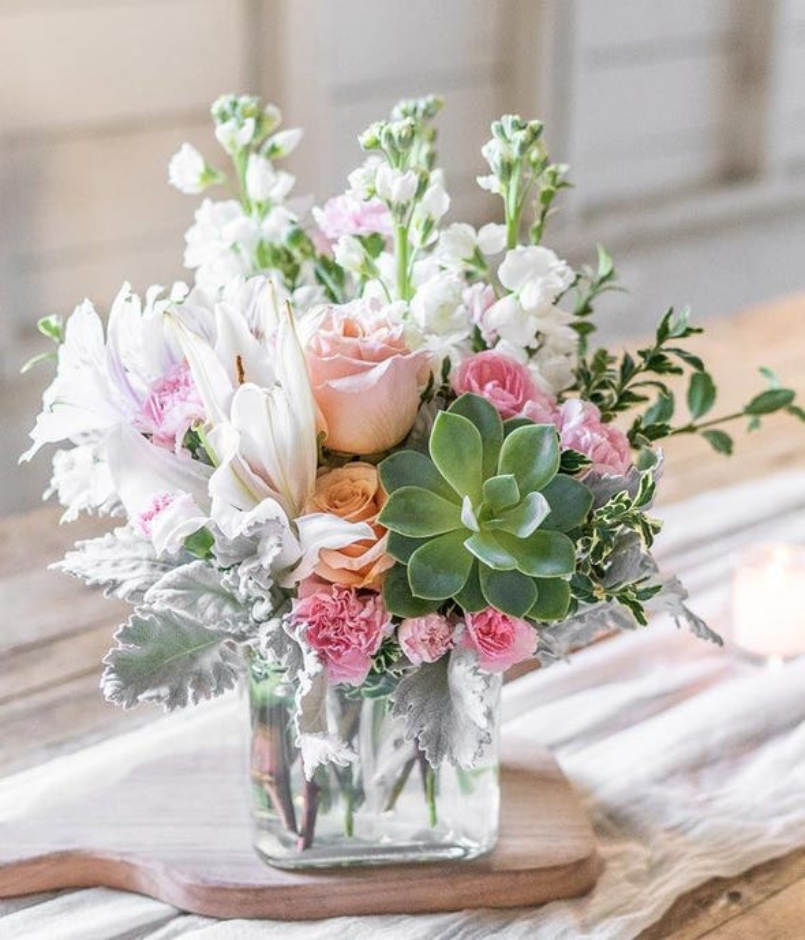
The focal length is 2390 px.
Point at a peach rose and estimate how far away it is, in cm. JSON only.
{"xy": [364, 378], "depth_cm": 109.1}
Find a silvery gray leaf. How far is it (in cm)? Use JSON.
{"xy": [168, 661], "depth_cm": 112.4}
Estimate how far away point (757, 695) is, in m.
1.456
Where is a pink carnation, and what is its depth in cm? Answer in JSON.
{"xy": [343, 630], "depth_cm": 109.1}
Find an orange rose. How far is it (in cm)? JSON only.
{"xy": [354, 508], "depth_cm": 109.5}
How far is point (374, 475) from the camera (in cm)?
110.6
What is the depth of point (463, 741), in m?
1.104
